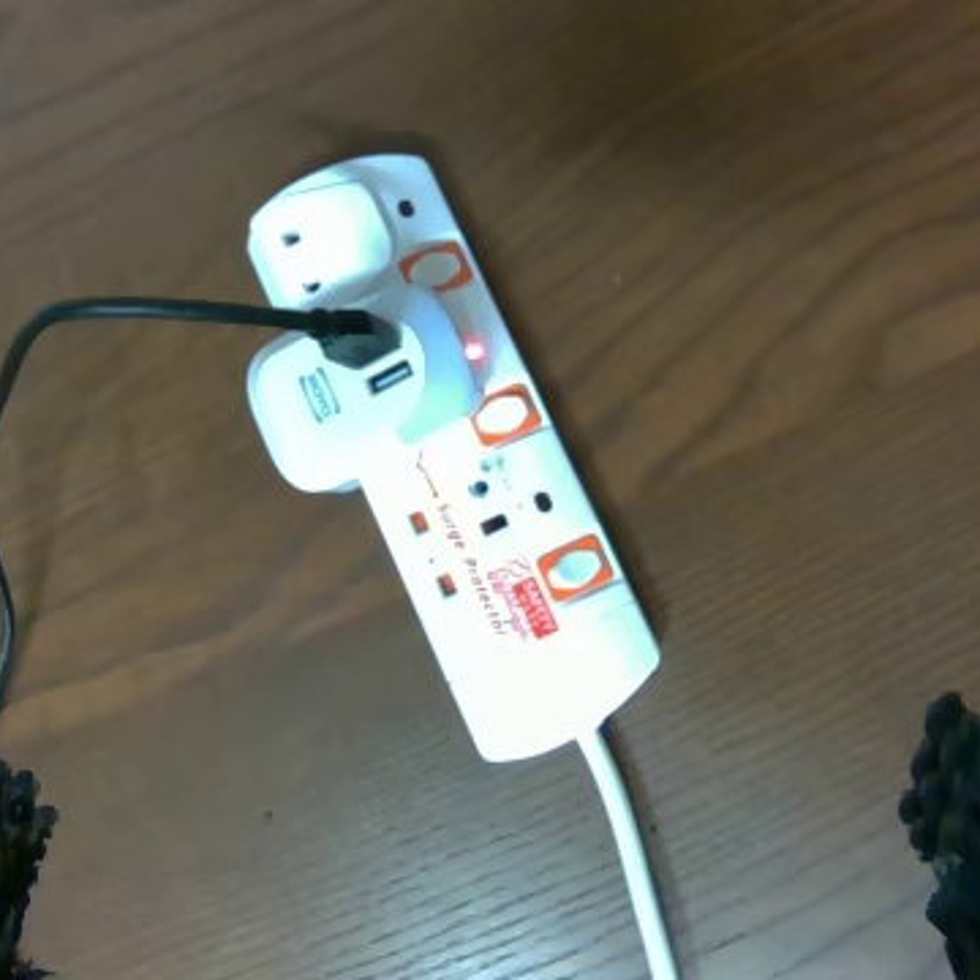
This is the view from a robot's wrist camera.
Say whether the white adaptor is less than 10 cm from the pincer tips. No
